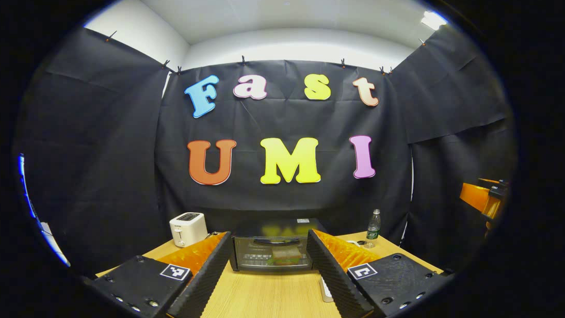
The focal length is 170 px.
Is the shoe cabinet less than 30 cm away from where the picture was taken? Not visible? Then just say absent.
absent

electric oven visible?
yes

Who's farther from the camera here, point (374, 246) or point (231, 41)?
point (231, 41)

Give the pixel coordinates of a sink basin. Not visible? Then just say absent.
absent

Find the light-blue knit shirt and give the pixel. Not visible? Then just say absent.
absent

